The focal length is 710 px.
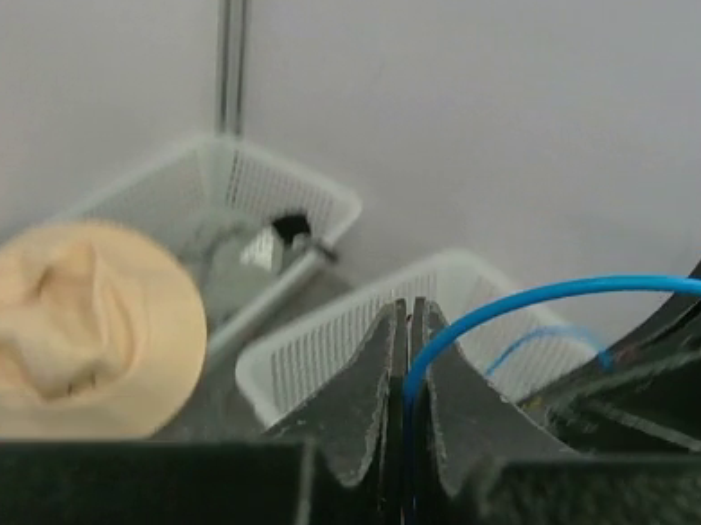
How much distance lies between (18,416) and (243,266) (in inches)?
10.45

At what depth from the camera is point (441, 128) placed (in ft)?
2.691

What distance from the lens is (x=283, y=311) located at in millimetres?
904

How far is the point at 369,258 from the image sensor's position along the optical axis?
992 mm

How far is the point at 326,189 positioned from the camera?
0.945m

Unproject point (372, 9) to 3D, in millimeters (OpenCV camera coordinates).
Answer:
(26, -290, 795)

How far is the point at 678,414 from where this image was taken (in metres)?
0.269

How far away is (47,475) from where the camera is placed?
3.5cm

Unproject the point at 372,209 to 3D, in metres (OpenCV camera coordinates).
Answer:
(0.031, -0.072, 0.945)

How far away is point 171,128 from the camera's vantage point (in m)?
0.941

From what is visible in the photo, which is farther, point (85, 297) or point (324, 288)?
point (324, 288)

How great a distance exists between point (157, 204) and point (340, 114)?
27.1 cm

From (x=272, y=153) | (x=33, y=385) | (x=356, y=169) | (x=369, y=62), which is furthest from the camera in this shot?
(x=272, y=153)

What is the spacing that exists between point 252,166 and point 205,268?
222 mm

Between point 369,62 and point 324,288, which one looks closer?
point 369,62

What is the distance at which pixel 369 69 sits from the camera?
2.755ft

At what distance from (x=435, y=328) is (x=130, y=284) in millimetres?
601

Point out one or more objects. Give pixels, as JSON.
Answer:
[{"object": "blue cable", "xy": [696, 283]}]
